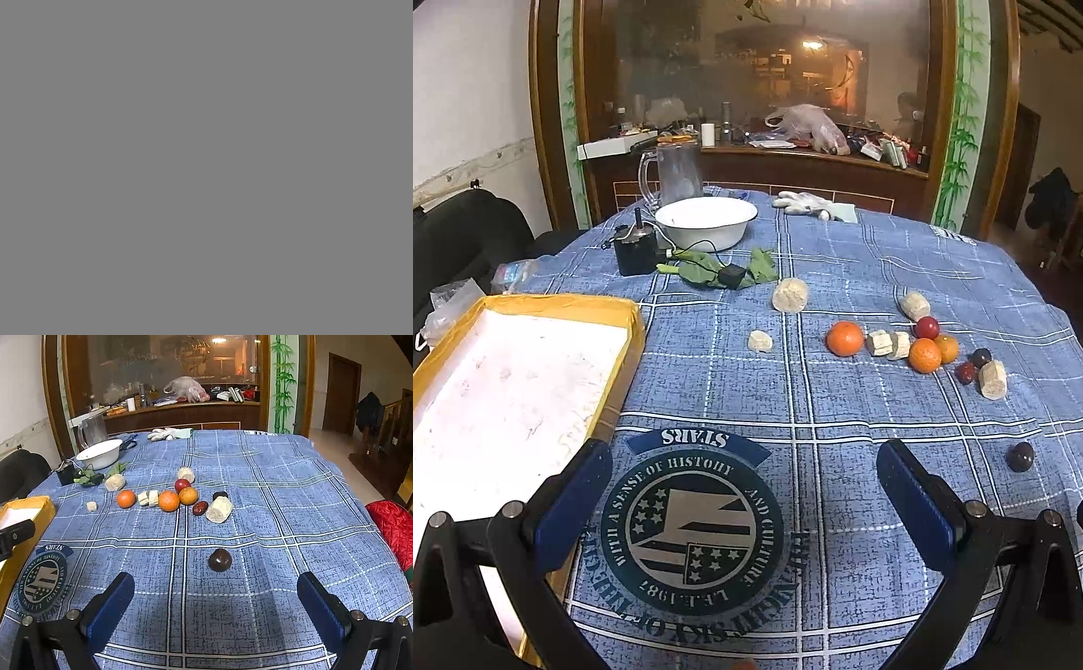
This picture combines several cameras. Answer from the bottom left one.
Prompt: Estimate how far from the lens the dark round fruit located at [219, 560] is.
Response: Around 21.0 centimeters

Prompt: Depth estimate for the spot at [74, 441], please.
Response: Around 125.2 centimeters

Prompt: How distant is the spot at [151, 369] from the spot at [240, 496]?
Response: Around 110.2 centimeters

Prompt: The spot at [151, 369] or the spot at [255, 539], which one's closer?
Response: The spot at [255, 539]

